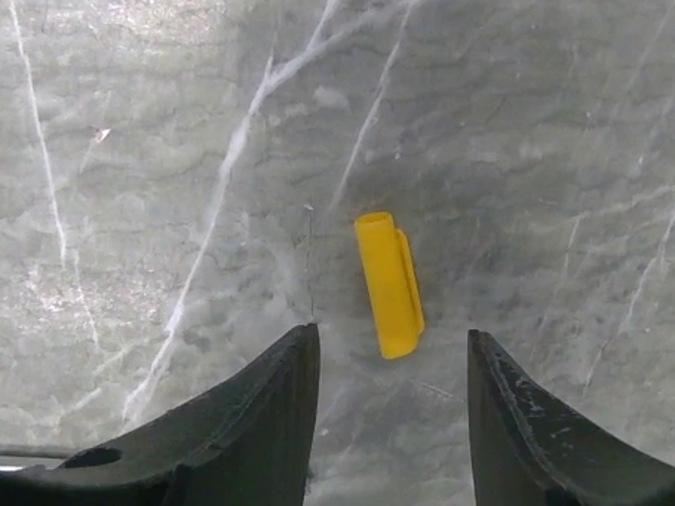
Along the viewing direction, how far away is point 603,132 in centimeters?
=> 18.4
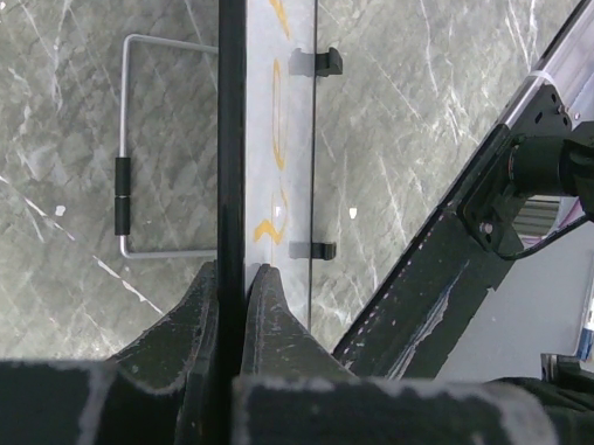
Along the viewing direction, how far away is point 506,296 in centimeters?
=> 58.3
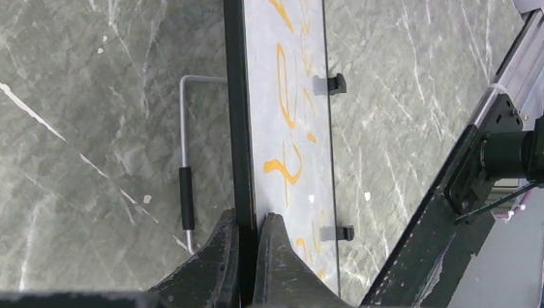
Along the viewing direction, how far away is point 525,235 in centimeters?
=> 63.2
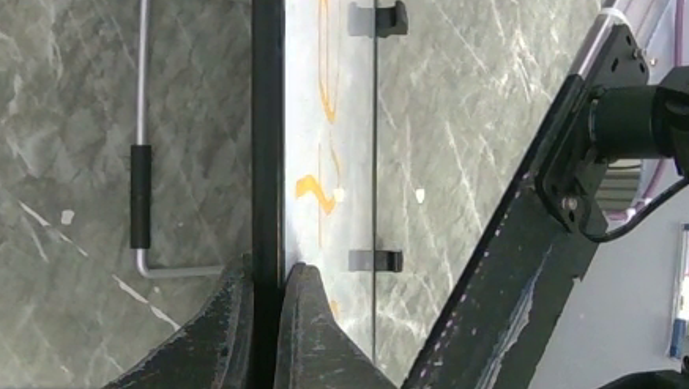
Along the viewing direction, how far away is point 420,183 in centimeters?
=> 47.9
